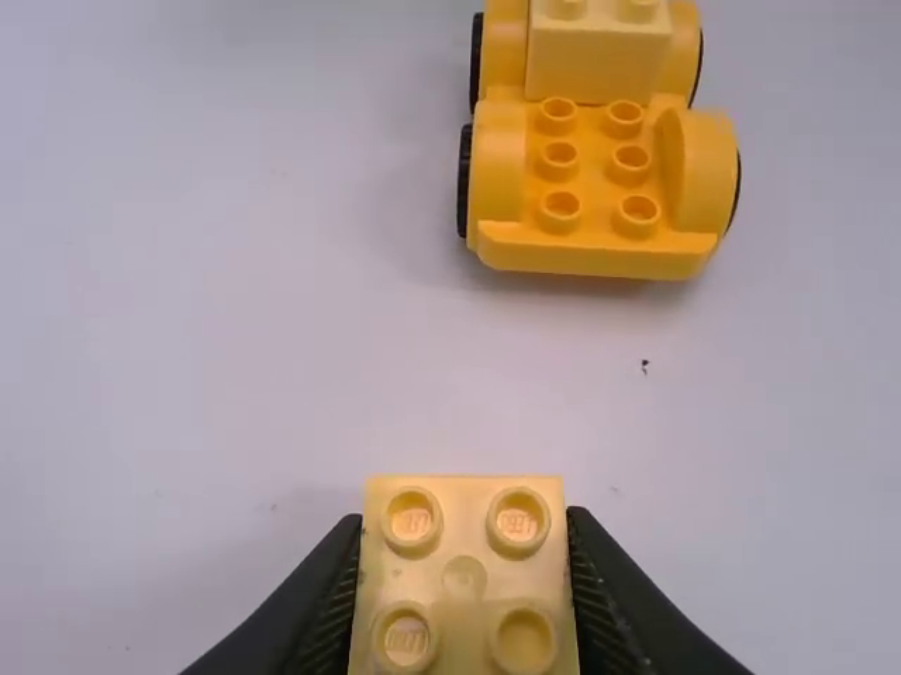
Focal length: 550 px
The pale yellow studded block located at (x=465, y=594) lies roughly 1.5 cm from the fingertips.
